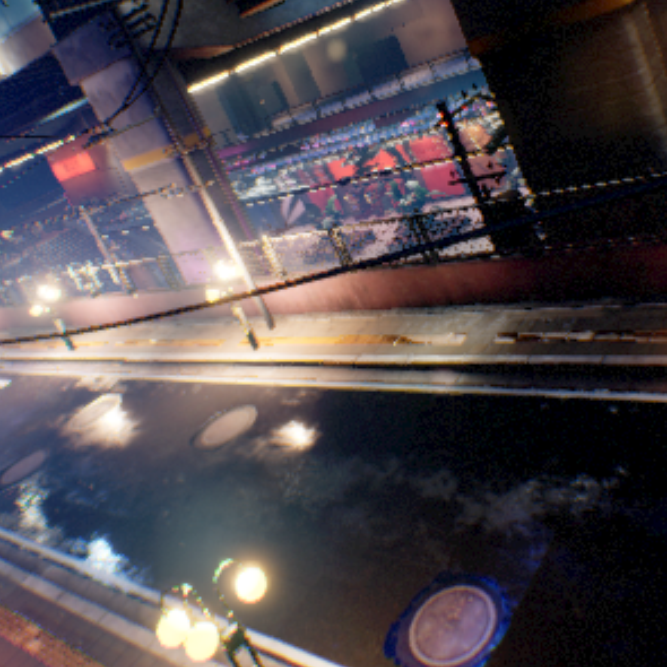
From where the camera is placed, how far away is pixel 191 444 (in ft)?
52.7

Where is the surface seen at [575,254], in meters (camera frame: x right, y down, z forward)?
(4.44, -1.49, 12.96)

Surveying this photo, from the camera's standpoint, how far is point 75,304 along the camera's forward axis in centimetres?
2751

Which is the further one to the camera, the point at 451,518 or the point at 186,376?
the point at 186,376

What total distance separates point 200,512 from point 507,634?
21.5 ft

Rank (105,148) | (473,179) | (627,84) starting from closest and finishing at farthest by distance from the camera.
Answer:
1. (627,84)
2. (473,179)
3. (105,148)

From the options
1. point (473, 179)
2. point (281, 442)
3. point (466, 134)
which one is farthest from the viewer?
point (466, 134)

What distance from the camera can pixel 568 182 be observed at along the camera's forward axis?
1398cm

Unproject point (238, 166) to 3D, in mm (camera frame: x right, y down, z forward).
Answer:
(-5717, -10286, 43051)

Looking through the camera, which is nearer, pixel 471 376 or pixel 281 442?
pixel 471 376

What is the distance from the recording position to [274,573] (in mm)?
11282

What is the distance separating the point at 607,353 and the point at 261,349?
9.09 m

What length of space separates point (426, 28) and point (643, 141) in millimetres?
53328

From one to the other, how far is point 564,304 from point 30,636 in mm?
10255

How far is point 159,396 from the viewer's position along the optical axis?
1917 centimetres

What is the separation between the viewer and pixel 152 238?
5493cm

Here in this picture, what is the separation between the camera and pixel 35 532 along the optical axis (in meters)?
15.7

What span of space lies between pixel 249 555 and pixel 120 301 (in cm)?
1520

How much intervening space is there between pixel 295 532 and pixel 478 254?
6.52m

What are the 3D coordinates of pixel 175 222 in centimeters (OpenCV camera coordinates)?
(-510, -373, 2360)

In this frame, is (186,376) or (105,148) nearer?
(186,376)

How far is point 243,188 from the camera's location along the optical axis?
52244 millimetres

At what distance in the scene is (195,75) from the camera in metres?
22.8
